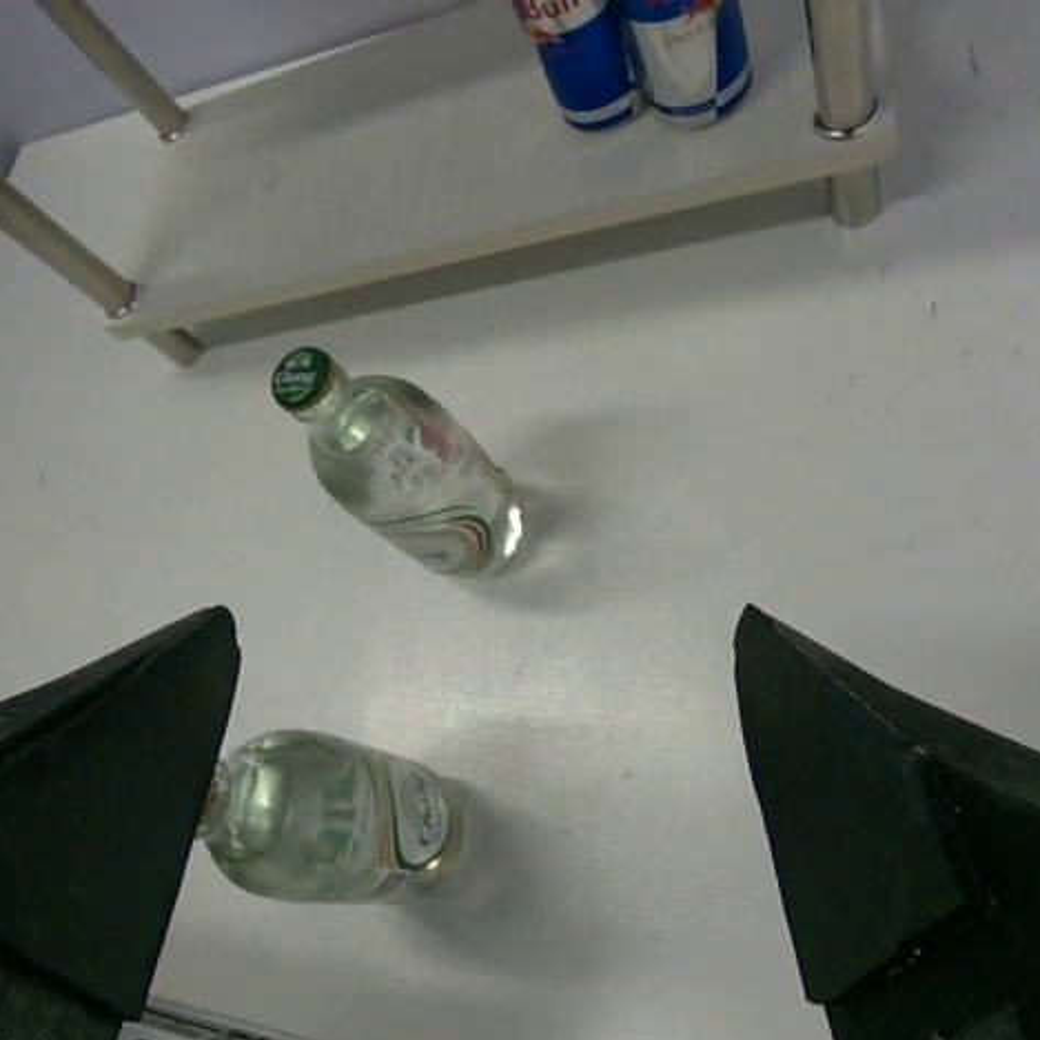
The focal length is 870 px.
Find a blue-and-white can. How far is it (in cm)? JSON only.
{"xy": [688, 43], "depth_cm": 39.7}
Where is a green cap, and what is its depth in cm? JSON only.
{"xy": [304, 371], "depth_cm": 33.7}
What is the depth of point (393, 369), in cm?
55.2
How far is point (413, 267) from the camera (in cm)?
50.3
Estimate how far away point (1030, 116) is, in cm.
44.1
